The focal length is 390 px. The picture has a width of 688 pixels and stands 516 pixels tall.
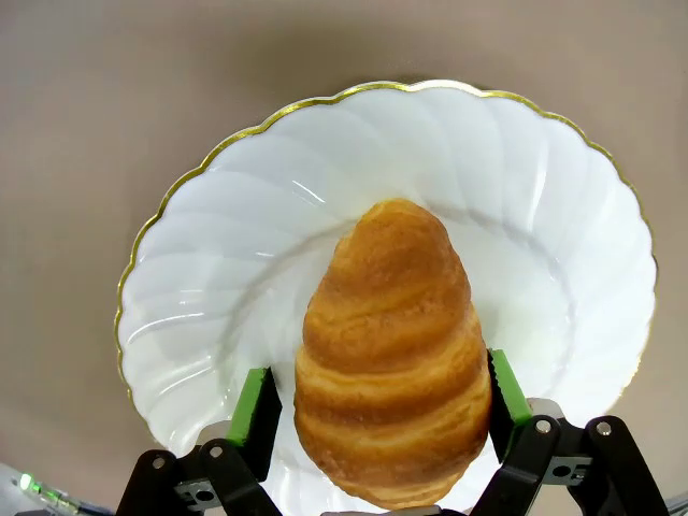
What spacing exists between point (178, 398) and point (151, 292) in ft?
0.168

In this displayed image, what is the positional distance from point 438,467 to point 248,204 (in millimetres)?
97

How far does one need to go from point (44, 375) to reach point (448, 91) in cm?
21.6

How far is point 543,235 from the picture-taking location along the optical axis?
4.68 inches

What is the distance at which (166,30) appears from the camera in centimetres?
9.2

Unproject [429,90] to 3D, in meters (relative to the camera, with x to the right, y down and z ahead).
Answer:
(0.022, -0.045, 0.093)

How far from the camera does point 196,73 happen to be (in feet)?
0.325

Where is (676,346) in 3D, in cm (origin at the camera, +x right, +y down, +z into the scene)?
(19.9, 5.0, 16.8)

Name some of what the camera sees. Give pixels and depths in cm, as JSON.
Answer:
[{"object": "bread", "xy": [389, 364], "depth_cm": 10.4}, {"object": "plate", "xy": [215, 269], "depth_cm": 11.7}]

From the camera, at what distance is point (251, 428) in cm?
10.8

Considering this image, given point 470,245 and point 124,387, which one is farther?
point 124,387

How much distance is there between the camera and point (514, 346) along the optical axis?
0.144 m

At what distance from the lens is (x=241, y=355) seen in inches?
5.33

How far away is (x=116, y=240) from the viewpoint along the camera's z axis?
0.121m

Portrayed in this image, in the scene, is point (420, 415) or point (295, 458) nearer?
point (420, 415)

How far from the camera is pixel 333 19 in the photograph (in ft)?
0.311

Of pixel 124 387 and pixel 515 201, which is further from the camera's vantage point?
pixel 124 387
